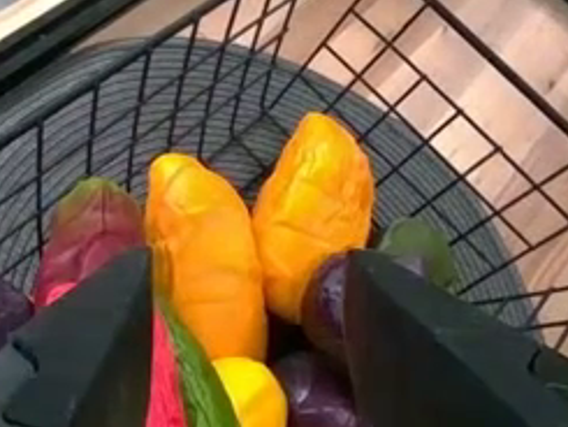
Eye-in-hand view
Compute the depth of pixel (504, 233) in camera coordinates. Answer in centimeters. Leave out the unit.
49.2
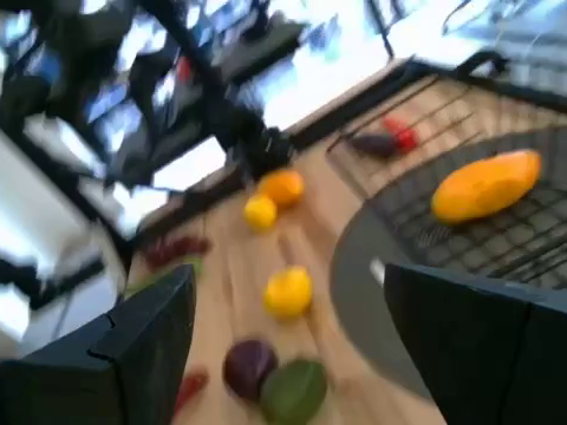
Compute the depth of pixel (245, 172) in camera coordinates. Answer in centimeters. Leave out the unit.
79.8
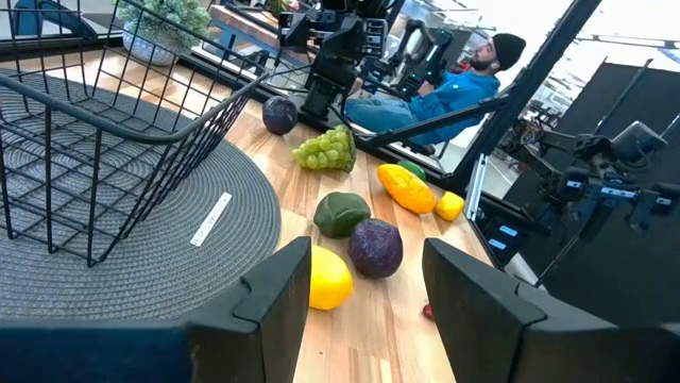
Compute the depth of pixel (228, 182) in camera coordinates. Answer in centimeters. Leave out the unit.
40.6
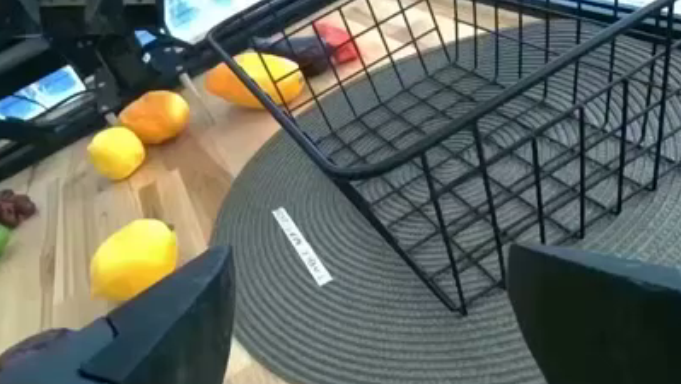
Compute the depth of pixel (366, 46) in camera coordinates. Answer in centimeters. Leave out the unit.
62.3
